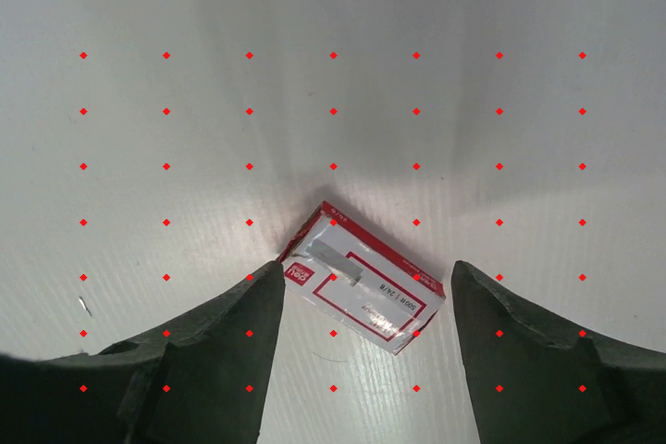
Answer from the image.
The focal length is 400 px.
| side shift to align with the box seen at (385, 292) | right by 0.007 m |
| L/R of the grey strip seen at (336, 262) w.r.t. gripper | left |
